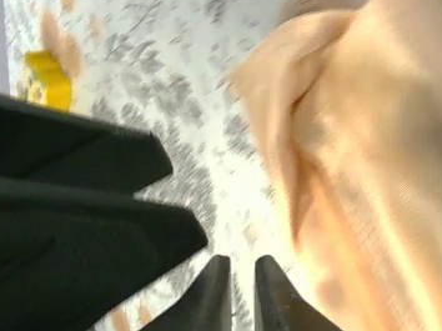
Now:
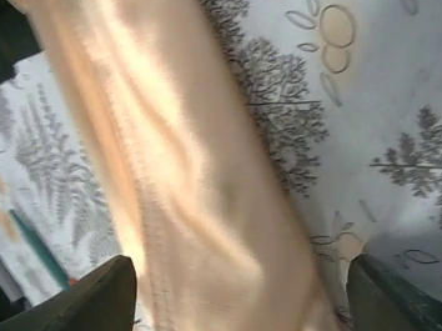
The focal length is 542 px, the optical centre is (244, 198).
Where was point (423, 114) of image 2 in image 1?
out of view
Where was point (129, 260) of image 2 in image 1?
moved
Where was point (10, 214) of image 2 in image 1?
out of view
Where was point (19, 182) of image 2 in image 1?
out of view
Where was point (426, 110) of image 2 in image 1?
out of view
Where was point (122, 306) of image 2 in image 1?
on the gripper
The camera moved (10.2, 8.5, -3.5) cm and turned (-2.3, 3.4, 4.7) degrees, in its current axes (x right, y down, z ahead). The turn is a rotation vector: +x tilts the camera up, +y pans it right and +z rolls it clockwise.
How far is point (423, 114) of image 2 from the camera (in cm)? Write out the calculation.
Match in image 1: out of view, so can't triangulate
Estimated depth ≈ 12.2 cm
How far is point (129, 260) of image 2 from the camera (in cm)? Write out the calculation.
Match in image 1: it moved, so can't triangulate
Estimated depth ≈ 14.0 cm
